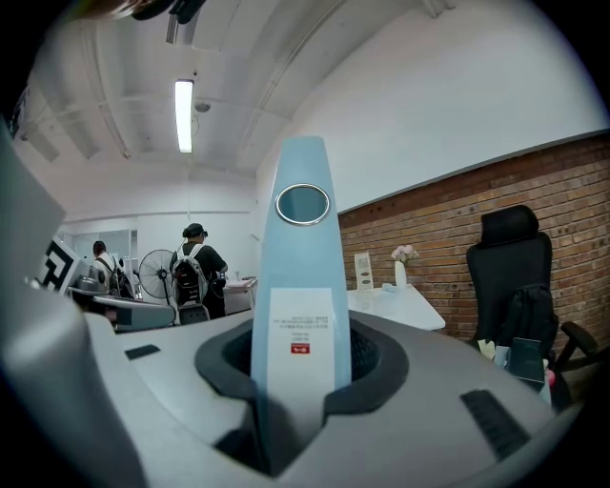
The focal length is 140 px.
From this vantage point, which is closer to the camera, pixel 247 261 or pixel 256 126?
pixel 256 126

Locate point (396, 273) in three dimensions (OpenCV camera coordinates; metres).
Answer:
(0.625, 0.233, 0.892)

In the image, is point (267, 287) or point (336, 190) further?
point (336, 190)

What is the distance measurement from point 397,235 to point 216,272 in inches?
66.94

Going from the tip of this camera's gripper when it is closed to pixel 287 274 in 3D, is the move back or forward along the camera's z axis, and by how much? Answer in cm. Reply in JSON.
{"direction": "back", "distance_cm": 3.5}

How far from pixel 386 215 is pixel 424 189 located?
348 millimetres

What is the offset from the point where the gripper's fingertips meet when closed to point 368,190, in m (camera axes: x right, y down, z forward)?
(0.485, -0.432, 0.914)

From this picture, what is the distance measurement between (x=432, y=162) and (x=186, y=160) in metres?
3.646

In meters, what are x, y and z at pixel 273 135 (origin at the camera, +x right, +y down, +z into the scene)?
(-0.552, -1.747, 2.086)

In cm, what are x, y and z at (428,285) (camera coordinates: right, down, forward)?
(86.2, 32.3, 80.9)

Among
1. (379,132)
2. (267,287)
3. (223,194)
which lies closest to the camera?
(267,287)

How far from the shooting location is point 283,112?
1.633 m

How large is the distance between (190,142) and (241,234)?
6.182 ft

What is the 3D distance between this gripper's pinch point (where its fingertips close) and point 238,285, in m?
2.116

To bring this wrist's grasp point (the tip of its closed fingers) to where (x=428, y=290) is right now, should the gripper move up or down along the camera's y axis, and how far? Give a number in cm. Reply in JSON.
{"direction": "down", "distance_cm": 30.5}

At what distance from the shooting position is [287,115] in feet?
5.546

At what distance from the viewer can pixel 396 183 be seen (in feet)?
2.761

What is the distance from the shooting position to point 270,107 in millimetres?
1506

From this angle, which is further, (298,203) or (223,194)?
(223,194)

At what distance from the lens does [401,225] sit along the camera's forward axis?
960 mm

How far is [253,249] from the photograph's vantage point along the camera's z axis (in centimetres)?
289.7

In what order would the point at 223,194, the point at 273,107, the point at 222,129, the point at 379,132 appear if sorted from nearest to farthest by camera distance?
the point at 379,132 → the point at 273,107 → the point at 222,129 → the point at 223,194

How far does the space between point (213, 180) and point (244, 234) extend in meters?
1.344

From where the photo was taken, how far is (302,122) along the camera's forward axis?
5.126ft

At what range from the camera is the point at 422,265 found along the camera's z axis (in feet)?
2.776

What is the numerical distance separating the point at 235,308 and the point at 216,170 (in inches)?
113.63

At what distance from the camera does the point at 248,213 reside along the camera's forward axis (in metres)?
2.951
